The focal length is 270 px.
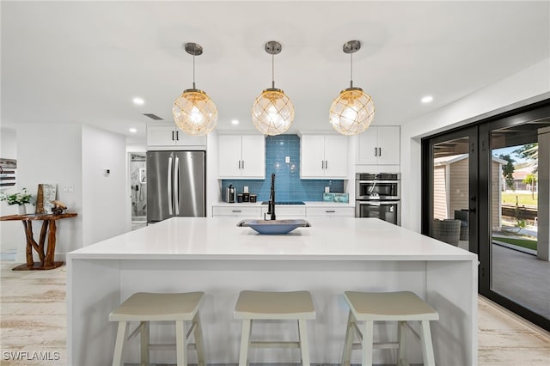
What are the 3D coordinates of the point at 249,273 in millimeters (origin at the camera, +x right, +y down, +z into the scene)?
(-167, 596, 1796)

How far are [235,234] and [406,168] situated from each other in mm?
3299

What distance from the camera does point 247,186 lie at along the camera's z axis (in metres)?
4.95

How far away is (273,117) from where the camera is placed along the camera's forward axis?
5.98 feet

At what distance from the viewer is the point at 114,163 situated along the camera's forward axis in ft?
17.0

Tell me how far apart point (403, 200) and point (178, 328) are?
3.79 meters

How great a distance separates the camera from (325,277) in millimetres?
1791

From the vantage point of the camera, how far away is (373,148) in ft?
14.3

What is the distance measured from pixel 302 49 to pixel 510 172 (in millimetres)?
2342

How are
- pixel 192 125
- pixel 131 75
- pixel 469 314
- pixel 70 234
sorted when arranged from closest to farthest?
pixel 469 314 → pixel 192 125 → pixel 131 75 → pixel 70 234

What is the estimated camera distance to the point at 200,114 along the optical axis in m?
1.90

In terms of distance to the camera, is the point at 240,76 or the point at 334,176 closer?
the point at 240,76

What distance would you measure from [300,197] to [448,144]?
243 cm

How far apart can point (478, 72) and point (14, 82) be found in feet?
13.3

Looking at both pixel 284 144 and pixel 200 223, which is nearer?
pixel 200 223

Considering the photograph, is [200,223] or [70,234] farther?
[70,234]

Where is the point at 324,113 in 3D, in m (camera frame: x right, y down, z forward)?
(0.65, -0.92, 3.61)

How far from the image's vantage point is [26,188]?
13.8 feet

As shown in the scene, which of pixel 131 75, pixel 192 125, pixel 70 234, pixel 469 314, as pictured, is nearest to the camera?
pixel 469 314

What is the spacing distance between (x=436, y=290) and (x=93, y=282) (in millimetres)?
2013

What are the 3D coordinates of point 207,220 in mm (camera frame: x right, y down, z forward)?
(-640, 354, 2588)

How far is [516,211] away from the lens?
2594mm

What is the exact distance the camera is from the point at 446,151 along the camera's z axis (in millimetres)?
3533
